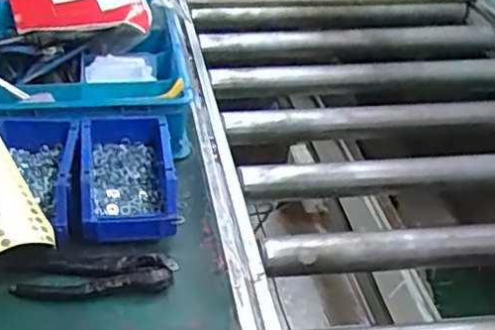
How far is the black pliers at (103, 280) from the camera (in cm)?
63.0
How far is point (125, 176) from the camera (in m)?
0.680
